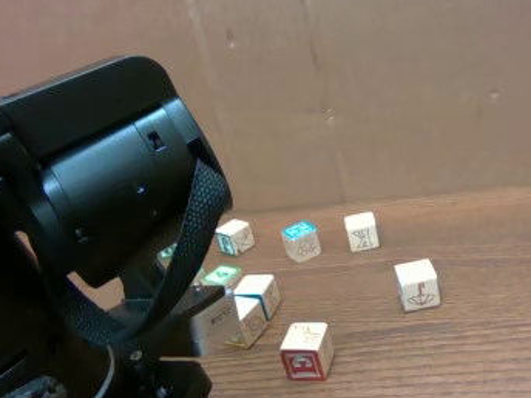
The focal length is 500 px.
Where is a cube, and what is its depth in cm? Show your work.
Position in the image: (306, 349)
Edges: (307, 323), (307, 380)
Size in the image = 380 - 323 = 57 px
True size ~ 4.1 cm
Distance from the camera = focal length * true size / size in the image = 500 * 4.1 / 57 = 36.0 cm
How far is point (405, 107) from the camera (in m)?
0.59
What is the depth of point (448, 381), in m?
0.34
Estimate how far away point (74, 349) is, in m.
0.18
